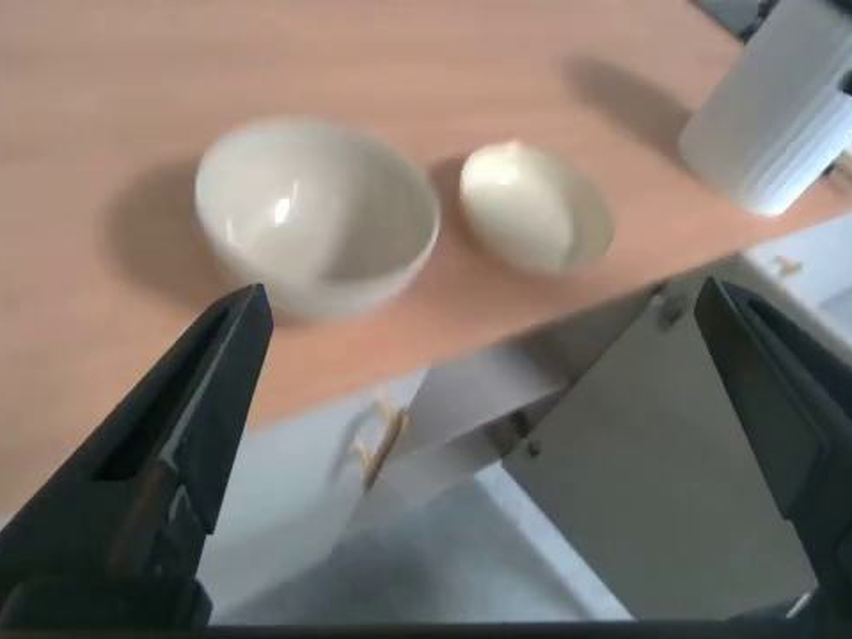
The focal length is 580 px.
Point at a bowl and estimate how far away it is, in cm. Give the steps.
Location: (535, 205)
Endpoints: (462, 174), (608, 247)
Size in pixels = √((608 − 462)² + (247 − 174)²) = 163 px
True size ≈ 13.6 cm
Distance from the camera = focal length × true size / size in pixels = 580 × 13.6 / 163 = 48.4 cm
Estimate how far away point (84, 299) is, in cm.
32.7
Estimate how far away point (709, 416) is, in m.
0.751
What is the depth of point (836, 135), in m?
0.544
